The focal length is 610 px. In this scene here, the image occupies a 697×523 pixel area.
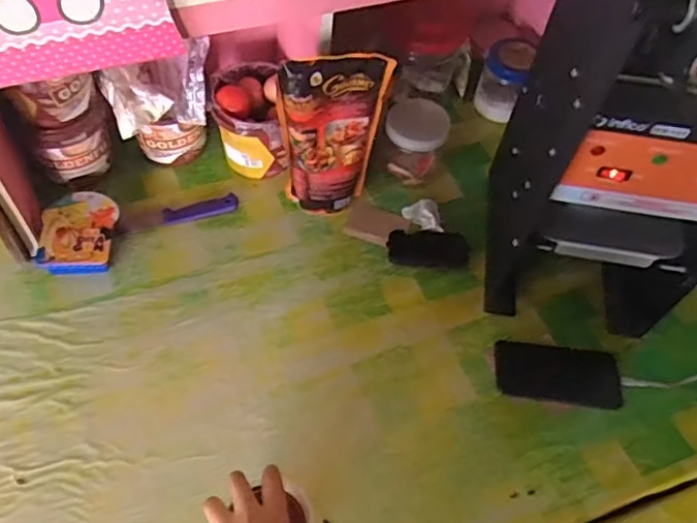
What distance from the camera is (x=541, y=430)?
2.425 feet

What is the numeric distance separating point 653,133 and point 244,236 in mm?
535

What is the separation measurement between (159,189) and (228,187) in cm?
10.8

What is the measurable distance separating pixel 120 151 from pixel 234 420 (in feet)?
1.562

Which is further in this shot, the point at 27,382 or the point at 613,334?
the point at 613,334

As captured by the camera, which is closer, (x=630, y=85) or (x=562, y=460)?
(x=630, y=85)

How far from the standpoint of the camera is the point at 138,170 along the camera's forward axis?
92.9cm

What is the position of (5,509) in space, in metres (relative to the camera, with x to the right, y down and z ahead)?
(-0.378, 0.272, 0.647)

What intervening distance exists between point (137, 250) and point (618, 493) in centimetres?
68.8

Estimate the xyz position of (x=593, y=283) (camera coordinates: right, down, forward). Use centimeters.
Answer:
(32.4, 2.9, 82.2)

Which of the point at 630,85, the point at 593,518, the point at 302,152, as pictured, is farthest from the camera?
the point at 302,152

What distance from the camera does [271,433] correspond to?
729mm

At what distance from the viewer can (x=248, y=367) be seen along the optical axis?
0.778 meters

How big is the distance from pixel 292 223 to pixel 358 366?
0.772 ft

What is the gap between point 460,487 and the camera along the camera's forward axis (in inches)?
27.80

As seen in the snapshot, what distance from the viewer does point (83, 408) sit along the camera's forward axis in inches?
27.81

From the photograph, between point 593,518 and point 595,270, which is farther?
point 595,270

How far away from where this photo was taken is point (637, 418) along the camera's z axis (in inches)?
30.01

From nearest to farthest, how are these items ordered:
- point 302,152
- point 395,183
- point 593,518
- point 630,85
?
point 630,85 → point 593,518 → point 302,152 → point 395,183

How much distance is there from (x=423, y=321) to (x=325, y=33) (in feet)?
1.293

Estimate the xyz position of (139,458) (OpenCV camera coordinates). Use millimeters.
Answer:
(-242, 228, 689)

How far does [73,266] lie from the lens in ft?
2.573

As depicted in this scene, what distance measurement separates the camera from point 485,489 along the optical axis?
2.304 feet
